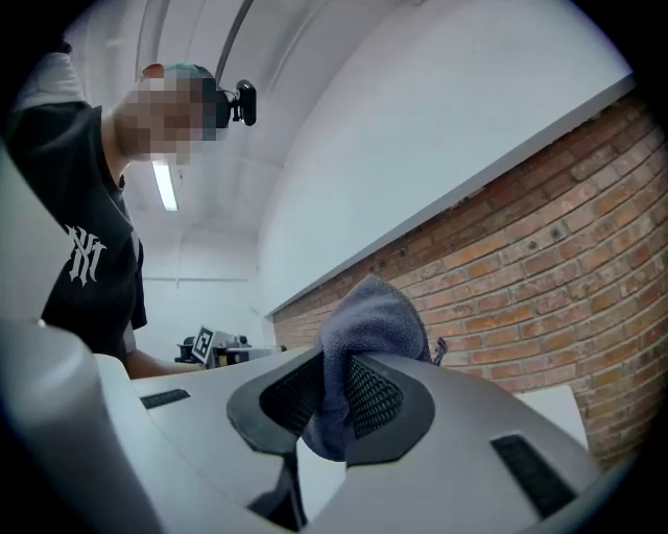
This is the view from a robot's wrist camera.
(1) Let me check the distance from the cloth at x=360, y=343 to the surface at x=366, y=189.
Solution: My estimate is 70.7 centimeters.
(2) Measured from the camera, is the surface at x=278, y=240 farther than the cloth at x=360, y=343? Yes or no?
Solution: Yes
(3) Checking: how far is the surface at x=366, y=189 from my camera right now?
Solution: Its depth is about 65.6 centimeters.
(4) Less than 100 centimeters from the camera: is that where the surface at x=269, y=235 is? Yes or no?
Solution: No
